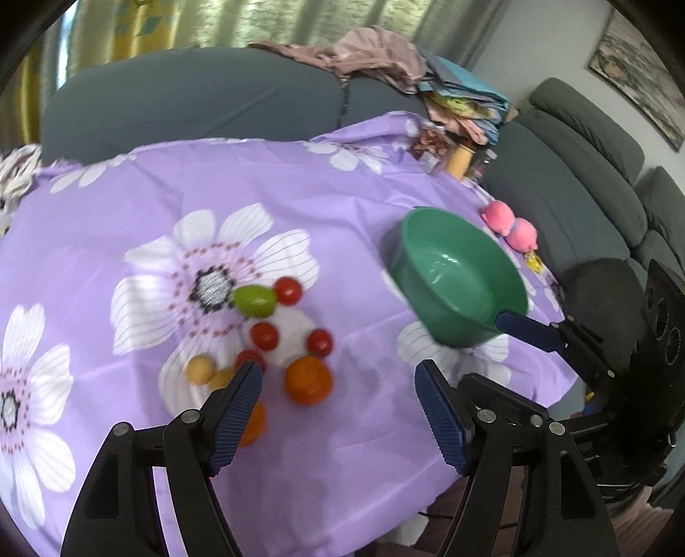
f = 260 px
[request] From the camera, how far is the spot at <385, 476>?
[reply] 176 millimetres.
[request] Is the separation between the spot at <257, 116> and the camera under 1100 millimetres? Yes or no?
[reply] Yes.
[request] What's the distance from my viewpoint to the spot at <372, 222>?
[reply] 401 millimetres.
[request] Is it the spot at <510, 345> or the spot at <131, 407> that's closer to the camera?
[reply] The spot at <131, 407>.
